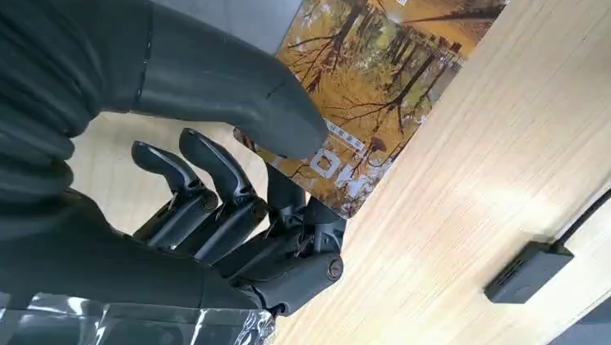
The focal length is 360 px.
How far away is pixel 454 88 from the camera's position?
16.7 centimetres

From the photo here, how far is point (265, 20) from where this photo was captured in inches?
4.71

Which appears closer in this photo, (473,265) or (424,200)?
(424,200)

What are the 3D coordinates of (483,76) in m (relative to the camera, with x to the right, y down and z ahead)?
(0.084, -0.045, 0.165)

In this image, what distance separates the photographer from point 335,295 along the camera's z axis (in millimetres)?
249

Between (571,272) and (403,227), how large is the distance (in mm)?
256

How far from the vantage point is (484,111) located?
0.180 m

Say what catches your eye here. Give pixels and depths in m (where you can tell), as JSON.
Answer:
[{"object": "card", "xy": [377, 74]}, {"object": "pale sensor", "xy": [221, 3], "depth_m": 0.113}]

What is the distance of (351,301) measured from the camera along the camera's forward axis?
262mm

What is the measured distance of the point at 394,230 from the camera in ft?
0.725

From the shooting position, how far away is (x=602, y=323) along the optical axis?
8.394 ft

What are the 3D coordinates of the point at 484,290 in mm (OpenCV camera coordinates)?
(168, 111, 324)

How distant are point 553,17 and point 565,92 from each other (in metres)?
0.052

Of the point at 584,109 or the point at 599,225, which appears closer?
the point at 584,109

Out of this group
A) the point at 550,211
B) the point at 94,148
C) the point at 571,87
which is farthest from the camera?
the point at 550,211

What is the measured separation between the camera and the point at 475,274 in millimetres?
298

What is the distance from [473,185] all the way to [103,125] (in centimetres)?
20.1

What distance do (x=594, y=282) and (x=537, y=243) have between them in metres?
0.167
